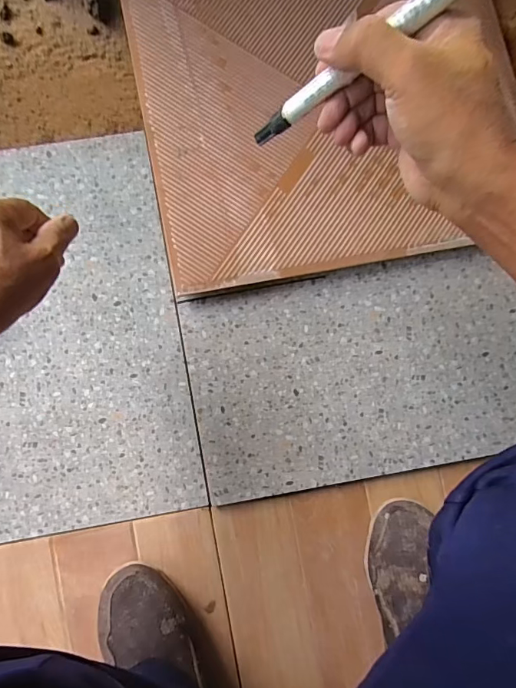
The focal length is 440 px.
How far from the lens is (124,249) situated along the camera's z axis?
0.58 meters

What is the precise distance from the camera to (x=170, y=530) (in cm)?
51.8

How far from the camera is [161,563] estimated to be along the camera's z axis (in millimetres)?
507

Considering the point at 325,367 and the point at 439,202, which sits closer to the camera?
the point at 439,202

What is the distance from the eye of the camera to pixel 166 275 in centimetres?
57.9

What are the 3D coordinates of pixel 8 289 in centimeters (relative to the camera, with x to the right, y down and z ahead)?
(-17.2, -3.5, 29.8)

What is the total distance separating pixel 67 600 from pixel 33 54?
0.73 metres

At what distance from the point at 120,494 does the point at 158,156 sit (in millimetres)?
427

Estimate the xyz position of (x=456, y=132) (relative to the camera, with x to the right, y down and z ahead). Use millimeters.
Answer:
(110, -116, 279)

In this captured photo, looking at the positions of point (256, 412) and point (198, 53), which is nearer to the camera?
point (256, 412)

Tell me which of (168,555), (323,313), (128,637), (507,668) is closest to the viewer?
(507,668)

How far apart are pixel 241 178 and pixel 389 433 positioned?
37.2 centimetres

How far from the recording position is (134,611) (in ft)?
1.50

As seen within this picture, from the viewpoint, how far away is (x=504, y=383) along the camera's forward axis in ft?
1.93

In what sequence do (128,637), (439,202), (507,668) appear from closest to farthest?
(507,668)
(439,202)
(128,637)

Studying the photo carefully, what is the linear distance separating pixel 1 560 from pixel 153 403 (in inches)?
10.31

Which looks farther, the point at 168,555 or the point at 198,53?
the point at 198,53

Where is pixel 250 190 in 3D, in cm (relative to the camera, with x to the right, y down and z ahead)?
(-1.3, -18.7, 58.9)

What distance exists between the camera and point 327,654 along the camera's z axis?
0.51 m

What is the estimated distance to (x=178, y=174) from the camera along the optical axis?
0.58m

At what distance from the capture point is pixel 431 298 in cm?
60.1

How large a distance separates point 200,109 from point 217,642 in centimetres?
67.4

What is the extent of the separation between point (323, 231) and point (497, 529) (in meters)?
0.43
